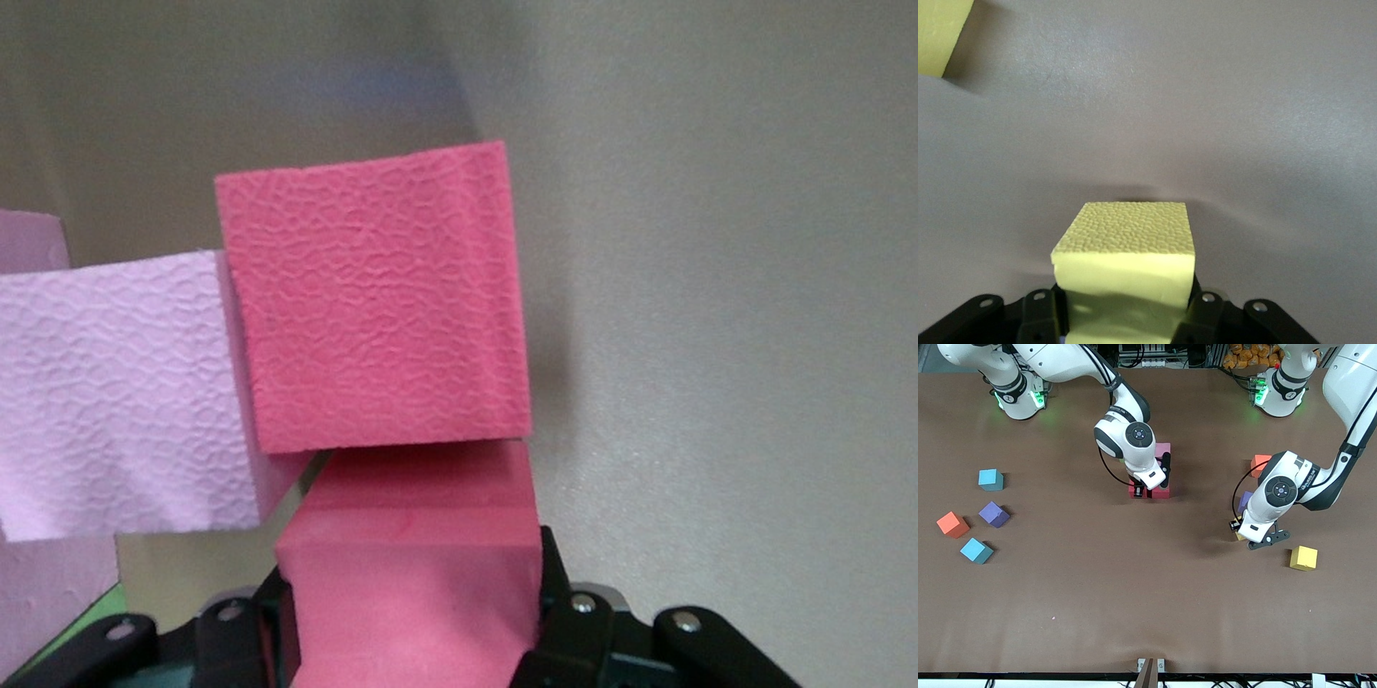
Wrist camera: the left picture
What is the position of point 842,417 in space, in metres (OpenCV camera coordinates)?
(0.119, 0.022, 0.172)

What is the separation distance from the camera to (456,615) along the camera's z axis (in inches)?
4.75

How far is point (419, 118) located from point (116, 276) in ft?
0.311

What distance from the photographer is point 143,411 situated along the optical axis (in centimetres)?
11.5

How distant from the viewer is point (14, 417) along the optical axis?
0.117m

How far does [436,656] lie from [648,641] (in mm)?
46

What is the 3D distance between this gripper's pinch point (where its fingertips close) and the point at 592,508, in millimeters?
57

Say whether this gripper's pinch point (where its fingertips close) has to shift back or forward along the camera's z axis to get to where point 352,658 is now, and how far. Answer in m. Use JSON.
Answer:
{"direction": "back", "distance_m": 0.039}

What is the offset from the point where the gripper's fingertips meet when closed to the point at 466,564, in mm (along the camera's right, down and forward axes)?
(12, -13, -46)

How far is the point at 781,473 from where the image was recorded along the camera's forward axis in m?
0.176

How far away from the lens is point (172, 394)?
0.375 feet

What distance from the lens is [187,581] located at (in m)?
0.197

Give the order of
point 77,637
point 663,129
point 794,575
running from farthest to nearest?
point 794,575, point 663,129, point 77,637

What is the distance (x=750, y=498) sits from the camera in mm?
178

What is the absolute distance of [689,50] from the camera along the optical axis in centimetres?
15.7

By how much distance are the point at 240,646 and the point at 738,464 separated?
0.151 metres

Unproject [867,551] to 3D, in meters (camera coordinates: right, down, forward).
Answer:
(0.132, 0.067, 0.179)

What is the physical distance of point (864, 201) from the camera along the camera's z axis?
0.161m

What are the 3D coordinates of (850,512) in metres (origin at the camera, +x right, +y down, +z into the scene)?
(0.125, 0.054, 0.177)

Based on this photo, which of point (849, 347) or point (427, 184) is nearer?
point (427, 184)

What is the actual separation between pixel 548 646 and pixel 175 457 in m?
0.083

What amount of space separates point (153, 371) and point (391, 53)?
0.112 m

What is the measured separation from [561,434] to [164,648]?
0.119 m

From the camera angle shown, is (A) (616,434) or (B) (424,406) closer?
(B) (424,406)

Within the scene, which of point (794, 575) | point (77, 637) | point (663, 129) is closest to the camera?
point (77, 637)

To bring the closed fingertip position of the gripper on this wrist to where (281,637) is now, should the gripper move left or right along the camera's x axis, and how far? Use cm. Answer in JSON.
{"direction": "left", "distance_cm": 2.8}

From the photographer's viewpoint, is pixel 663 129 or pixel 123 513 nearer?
pixel 123 513
